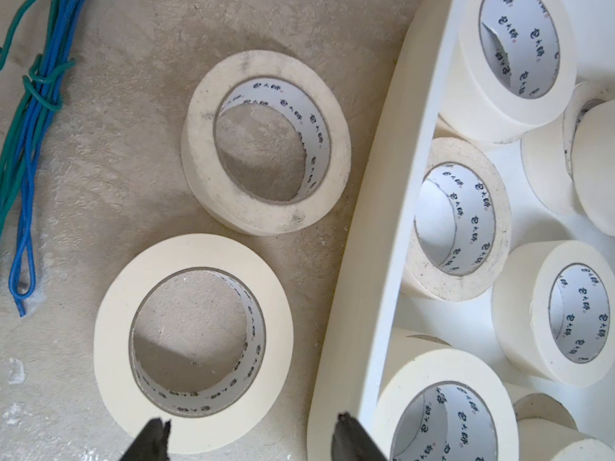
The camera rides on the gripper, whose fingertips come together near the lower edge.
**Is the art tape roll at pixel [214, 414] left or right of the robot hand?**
Left

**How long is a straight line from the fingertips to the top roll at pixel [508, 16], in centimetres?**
34.3 centimetres

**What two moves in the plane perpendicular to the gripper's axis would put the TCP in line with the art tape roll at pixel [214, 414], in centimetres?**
2.5 centimetres left, 8.7 centimetres down

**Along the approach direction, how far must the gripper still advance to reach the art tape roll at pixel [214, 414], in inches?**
3.0 inches

